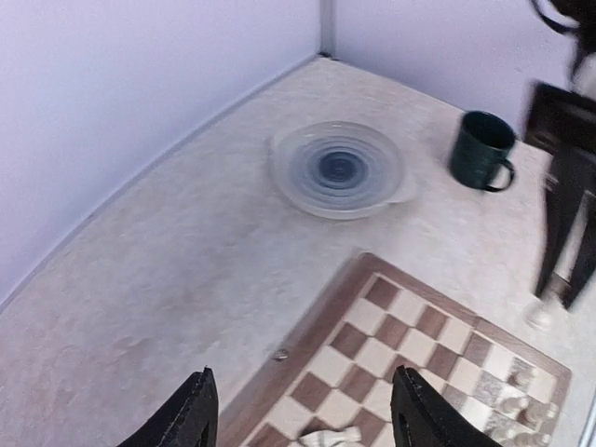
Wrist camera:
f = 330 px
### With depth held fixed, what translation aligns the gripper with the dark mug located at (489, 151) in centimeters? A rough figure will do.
25 cm right / 1 cm up

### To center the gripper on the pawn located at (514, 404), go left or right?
Right

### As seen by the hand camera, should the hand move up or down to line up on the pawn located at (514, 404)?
Down

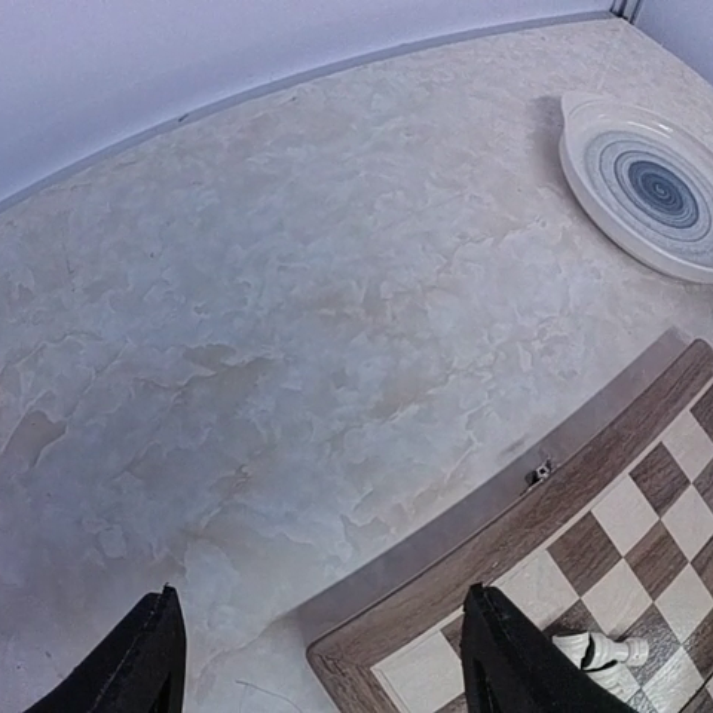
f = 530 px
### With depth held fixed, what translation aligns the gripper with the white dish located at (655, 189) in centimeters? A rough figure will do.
27 cm right / 6 cm up

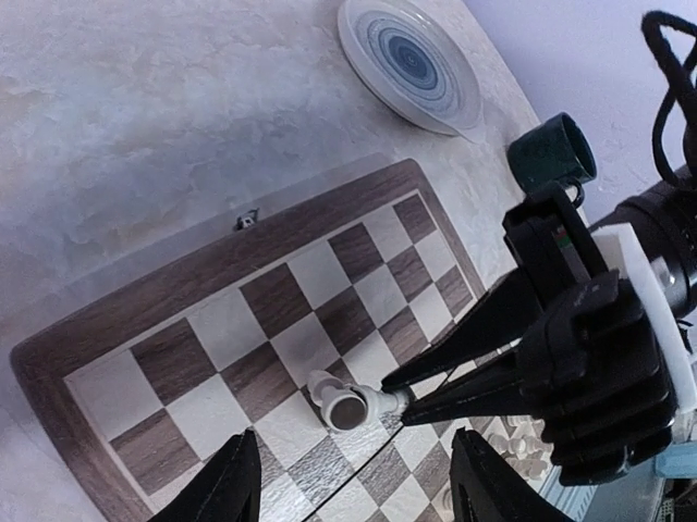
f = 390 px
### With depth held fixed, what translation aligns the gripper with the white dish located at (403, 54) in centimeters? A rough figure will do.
6 cm right / 12 cm up

